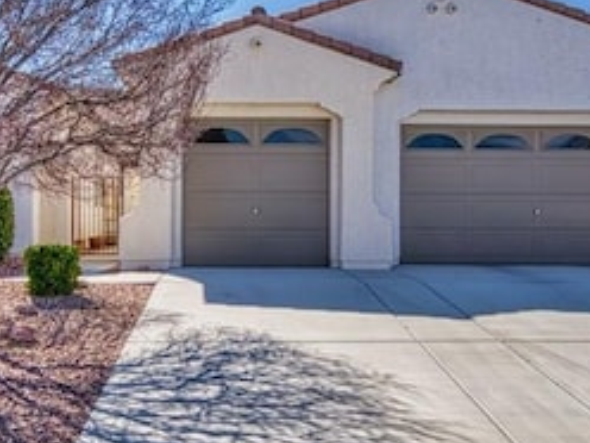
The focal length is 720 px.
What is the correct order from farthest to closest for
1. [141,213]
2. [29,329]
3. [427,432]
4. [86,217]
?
1. [86,217]
2. [141,213]
3. [29,329]
4. [427,432]

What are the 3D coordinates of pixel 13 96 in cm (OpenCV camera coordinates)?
(-275, -122, 671)

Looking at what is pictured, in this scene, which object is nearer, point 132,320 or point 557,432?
point 557,432

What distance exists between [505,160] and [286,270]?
14.9 feet

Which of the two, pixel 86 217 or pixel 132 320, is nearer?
pixel 132 320

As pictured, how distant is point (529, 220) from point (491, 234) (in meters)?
0.74

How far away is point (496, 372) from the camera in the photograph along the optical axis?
6.90 metres

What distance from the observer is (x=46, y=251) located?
938cm

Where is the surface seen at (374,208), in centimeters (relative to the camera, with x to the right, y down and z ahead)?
(134, -27, 1263)

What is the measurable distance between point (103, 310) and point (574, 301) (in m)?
6.29

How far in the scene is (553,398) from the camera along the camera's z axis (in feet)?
20.6

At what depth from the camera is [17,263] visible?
42.6 feet

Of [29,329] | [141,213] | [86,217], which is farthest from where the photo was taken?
[86,217]

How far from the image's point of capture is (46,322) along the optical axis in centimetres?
824

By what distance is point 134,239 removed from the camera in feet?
40.5

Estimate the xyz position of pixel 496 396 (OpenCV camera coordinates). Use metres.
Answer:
(1.64, 1.41, 6.28)

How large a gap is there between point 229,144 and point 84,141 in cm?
550

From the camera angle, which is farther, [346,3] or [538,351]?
[346,3]

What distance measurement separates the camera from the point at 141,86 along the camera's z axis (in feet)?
24.4

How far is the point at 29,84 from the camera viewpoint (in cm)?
665

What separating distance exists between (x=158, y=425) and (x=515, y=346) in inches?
160

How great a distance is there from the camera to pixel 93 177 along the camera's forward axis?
8.82 metres

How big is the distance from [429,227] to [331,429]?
8.36 metres
